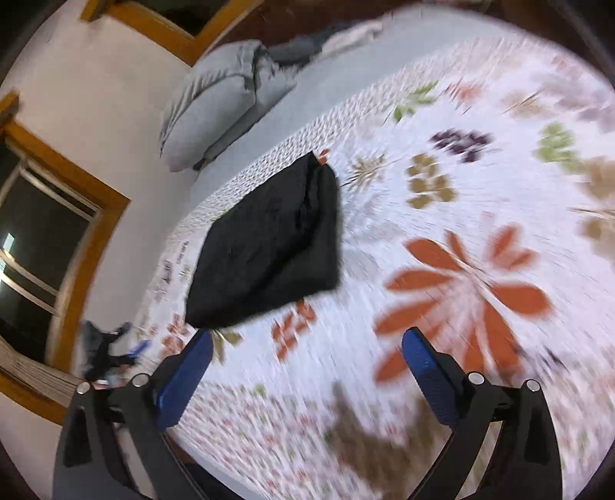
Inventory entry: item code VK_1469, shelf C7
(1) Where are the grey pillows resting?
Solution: They are on the bed, near the wall at the top left of the view.
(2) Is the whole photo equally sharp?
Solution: No, the middle is fairly clear, but the edges are blurred.
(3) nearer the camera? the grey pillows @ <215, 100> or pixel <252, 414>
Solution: Pixel <252, 414> is the nearer one.
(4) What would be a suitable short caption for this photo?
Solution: A folded black garment lies on a floral bedspread in front of a gripper.
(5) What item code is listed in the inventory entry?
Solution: VK_1469
